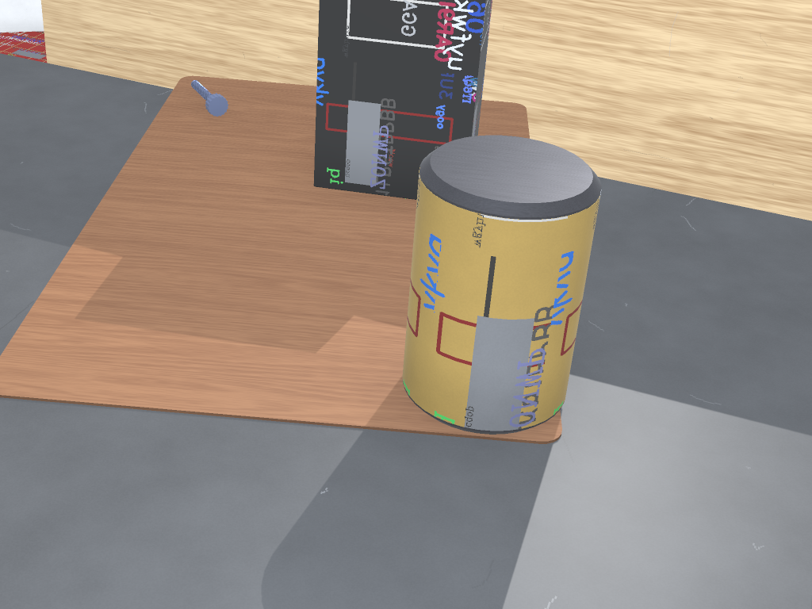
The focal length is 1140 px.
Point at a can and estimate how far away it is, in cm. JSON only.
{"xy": [497, 281], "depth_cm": 44.4}
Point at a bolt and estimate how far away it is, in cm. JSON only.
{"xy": [212, 101], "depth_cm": 76.3}
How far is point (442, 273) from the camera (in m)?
0.454
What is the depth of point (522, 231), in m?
0.432
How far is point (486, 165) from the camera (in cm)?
45.9
